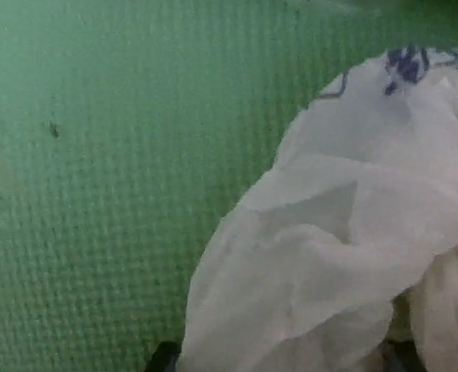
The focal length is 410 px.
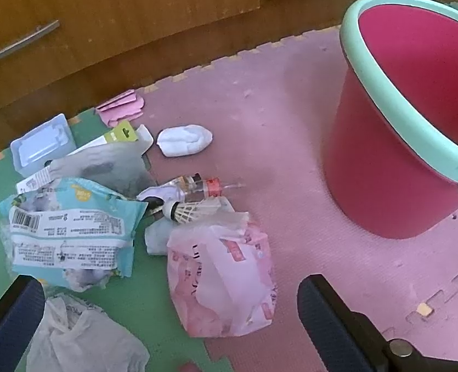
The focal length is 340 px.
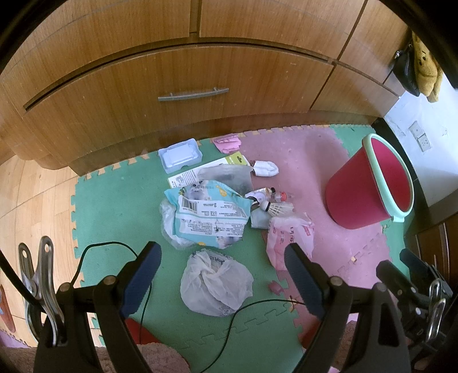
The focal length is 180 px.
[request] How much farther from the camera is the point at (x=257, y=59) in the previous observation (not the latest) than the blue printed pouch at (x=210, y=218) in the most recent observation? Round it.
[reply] 25 cm
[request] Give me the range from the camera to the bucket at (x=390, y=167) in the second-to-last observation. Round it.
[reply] around 30 cm
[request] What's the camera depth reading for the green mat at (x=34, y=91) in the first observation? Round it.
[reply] around 11 cm
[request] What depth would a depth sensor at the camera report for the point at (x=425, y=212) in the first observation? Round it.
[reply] around 8 cm
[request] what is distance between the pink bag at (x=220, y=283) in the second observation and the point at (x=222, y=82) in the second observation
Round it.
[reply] around 38 cm
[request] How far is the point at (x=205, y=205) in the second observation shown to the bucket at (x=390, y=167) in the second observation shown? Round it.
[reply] around 22 cm
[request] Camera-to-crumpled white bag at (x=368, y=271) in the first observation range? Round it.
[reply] around 9 cm
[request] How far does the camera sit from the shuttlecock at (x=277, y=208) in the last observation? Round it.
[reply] around 43 cm
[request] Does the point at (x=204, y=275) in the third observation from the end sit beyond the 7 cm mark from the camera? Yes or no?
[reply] yes
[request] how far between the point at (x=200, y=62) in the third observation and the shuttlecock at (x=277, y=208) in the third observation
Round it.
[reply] around 38 cm
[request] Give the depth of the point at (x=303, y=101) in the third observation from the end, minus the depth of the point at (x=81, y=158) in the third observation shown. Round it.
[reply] -28 cm
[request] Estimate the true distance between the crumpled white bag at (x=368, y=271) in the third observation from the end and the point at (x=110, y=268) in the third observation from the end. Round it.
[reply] around 7 cm
